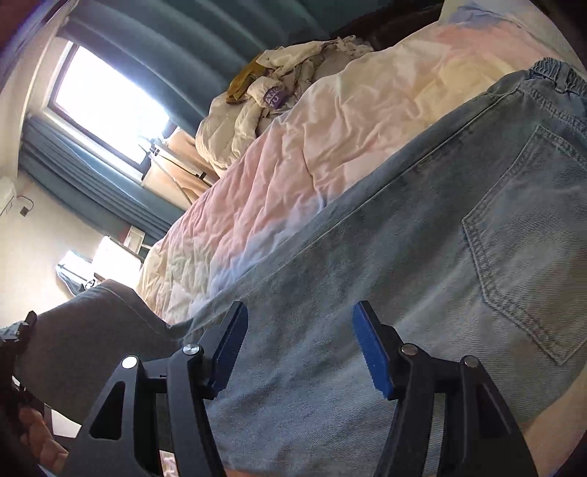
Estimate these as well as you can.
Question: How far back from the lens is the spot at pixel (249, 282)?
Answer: 27.9 centimeters

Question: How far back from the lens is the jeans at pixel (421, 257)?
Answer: 15.8 centimeters

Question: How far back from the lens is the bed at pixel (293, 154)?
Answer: 36.7 centimeters

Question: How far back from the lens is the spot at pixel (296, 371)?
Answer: 18.9 centimeters

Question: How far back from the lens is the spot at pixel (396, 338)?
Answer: 8.2 centimeters

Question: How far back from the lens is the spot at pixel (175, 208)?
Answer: 168.4 centimeters

